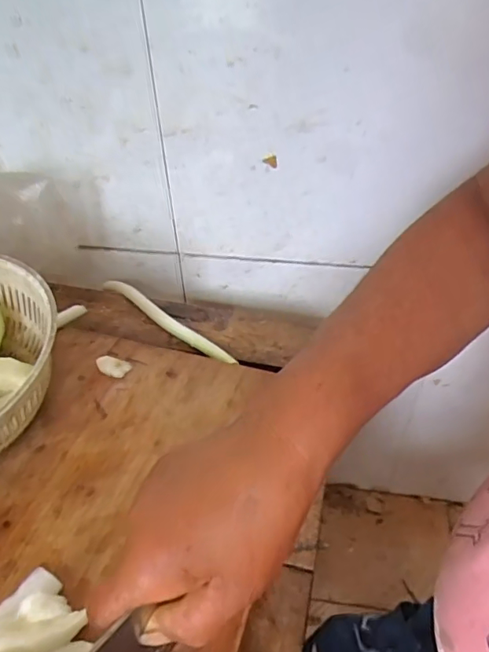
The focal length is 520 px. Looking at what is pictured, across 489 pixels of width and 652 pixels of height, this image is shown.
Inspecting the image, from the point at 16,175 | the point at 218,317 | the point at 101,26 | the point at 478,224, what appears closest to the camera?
the point at 478,224

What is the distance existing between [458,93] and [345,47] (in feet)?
0.35

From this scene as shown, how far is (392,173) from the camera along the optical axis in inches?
19.13

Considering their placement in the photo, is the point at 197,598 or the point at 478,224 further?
the point at 478,224

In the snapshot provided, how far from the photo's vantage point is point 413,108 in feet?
1.46

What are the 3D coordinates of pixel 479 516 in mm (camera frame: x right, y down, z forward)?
(117, 95, 259)

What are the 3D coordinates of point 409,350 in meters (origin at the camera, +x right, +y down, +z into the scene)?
(0.085, 0.013, 0.270)

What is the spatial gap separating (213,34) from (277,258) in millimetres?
226

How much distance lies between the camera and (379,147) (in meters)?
0.47

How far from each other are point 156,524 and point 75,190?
15.74 inches

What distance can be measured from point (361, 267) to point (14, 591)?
418 millimetres

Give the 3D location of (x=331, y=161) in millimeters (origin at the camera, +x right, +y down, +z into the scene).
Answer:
(79, -150, 476)

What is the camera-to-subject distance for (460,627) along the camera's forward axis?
0.783 ft

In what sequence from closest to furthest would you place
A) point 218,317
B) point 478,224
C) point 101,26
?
point 478,224 < point 101,26 < point 218,317

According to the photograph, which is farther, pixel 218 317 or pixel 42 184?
pixel 218 317

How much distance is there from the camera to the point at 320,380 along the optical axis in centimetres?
25.8

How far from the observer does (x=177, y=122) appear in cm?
46.9

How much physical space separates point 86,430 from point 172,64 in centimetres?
31.0

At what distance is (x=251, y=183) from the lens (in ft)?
1.65

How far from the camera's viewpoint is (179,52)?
426 millimetres

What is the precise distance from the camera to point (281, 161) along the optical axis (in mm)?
486

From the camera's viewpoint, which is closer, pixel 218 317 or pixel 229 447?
pixel 229 447

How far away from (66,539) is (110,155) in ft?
1.14
